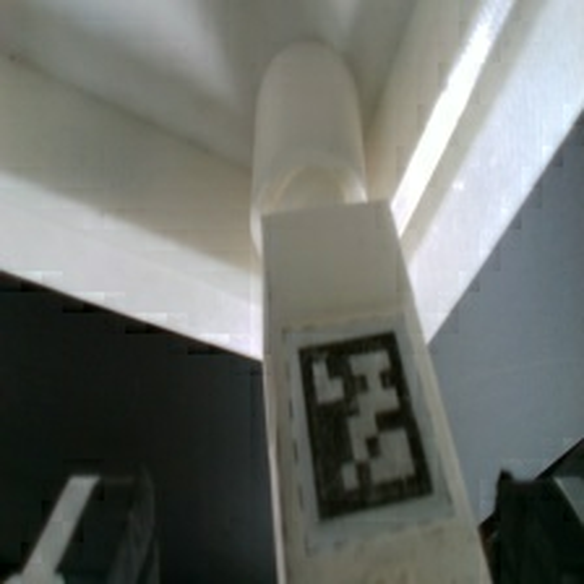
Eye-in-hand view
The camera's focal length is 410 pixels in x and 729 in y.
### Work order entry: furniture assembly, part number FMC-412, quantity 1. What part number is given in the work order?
The part number is FMC-412.

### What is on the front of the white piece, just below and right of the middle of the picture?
A black-and-white fiducial marker

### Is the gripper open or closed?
The gripper is open.

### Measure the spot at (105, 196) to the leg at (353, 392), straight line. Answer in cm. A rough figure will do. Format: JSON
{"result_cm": 8}

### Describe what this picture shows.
A close-up from a gripper camera shows a white piece with a black-and-white square-patterned marker on it, meeting a rounded white part in the corner of a larger white structure.

